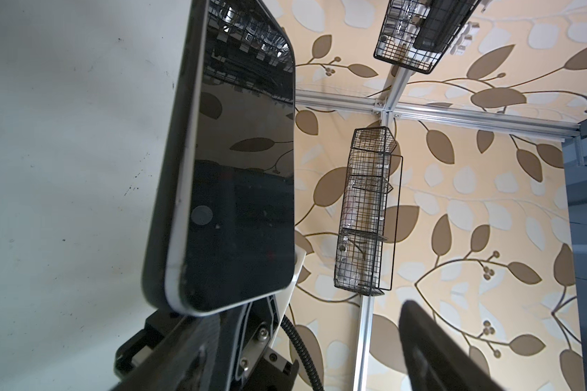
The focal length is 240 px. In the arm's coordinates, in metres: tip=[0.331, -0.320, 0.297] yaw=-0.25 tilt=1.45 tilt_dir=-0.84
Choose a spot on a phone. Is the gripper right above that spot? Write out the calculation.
Phone: pixel (220, 245)
Spot straight below the gripper: (252, 306)
Error right in the image ~ 0.016 m (measured in the arm's xy plane; from this camera angle, the point appears left of the landing spot)
Error up in the image ~ 0.022 m
Image right, in the arm's axes = (cos(yaw), sin(yaw)) = (cos(-0.25), sin(-0.25)) = (0.969, -0.247)
Image up, in the arm's axes = (-sin(yaw), cos(yaw)) = (0.247, 0.969)
Move = error right * image right + error up * image up = 0.016 * (0.969, -0.247) + 0.022 * (0.247, 0.969) = (0.021, 0.017) m
Target = tip + move = (0.331, -0.320) + (0.021, 0.017) = (0.352, -0.303) m
Length of the move = sqrt(0.021**2 + 0.017**2) = 0.027 m
Lined up (within 0.02 m)? 0.027 >= 0.02, so no
